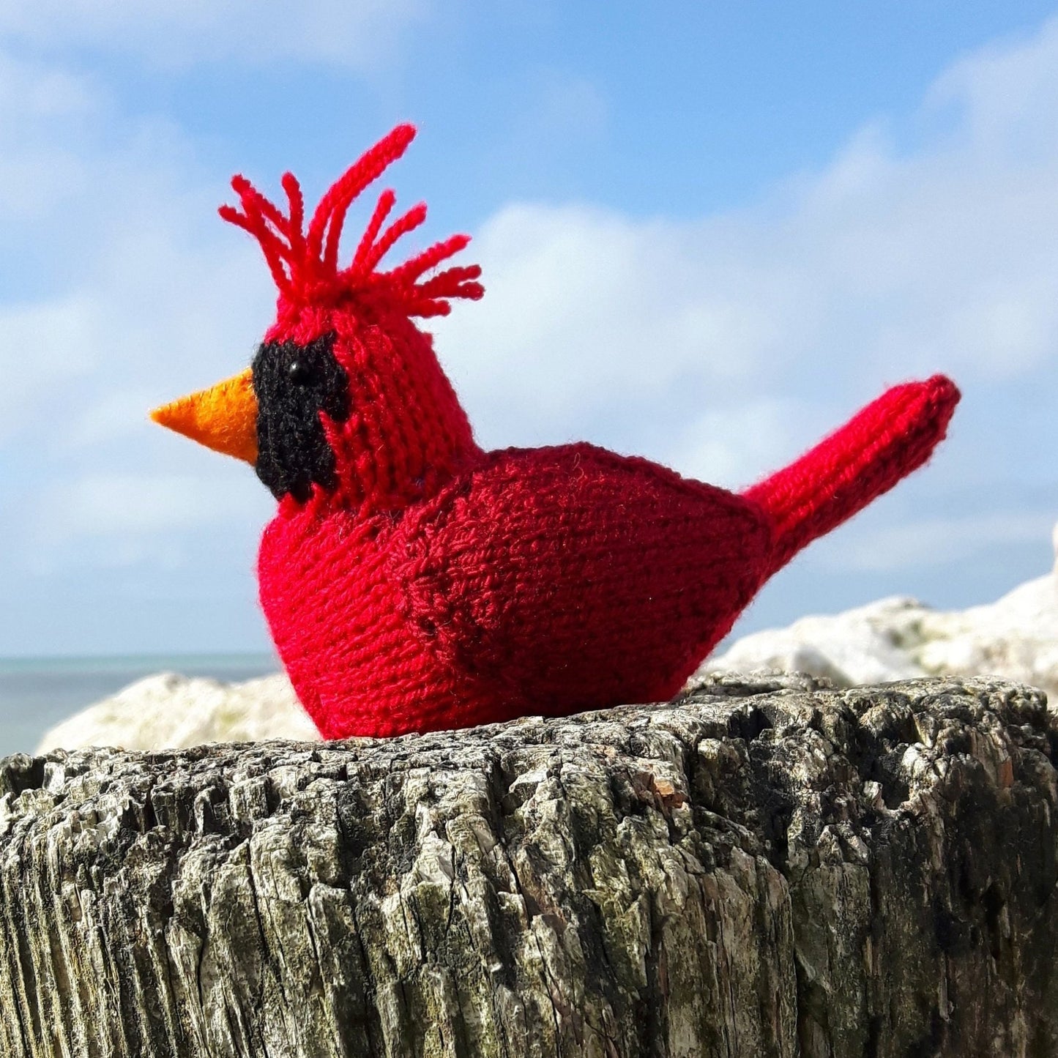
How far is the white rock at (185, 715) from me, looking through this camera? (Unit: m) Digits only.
3.85

